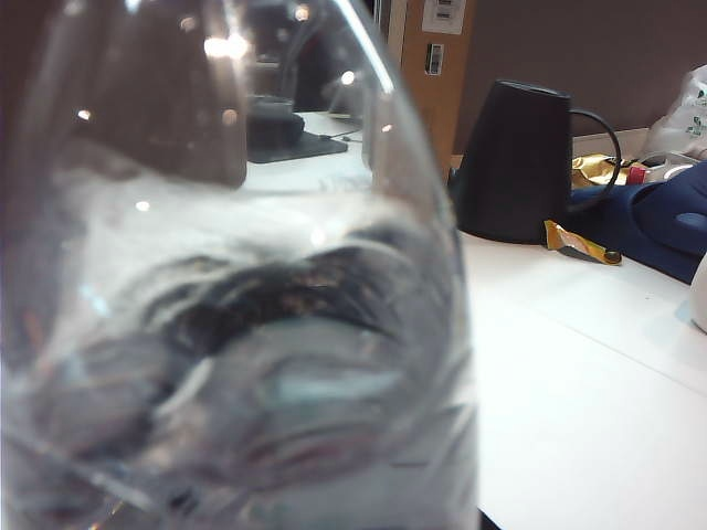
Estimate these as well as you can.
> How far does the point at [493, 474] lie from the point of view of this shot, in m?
About 0.271 m
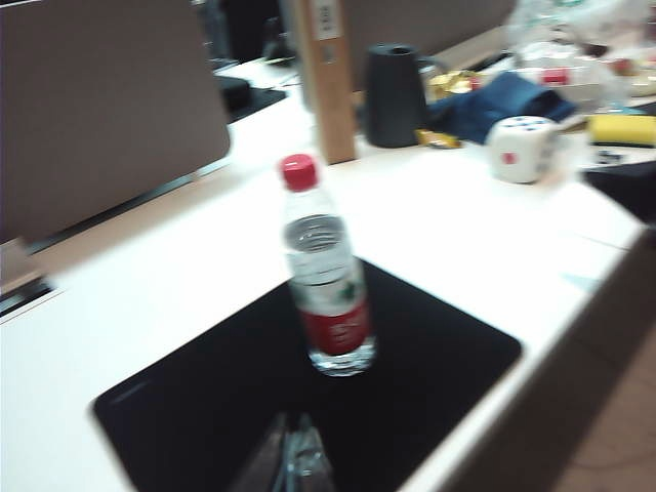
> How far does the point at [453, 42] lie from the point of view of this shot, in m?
About 1.283 m
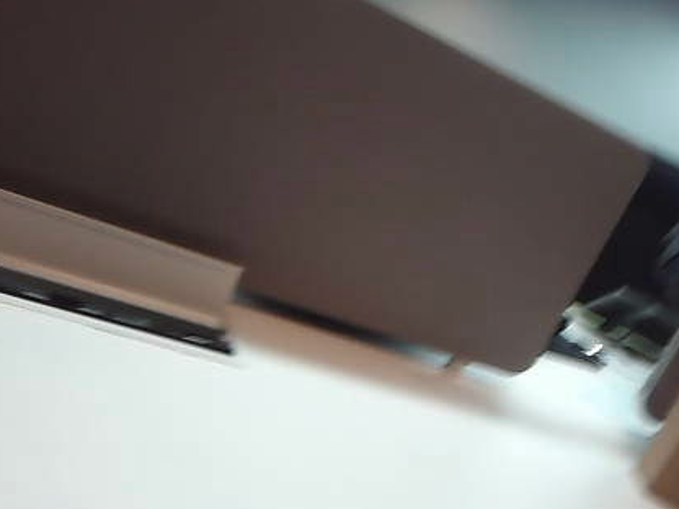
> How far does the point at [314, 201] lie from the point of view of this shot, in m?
About 0.769 m
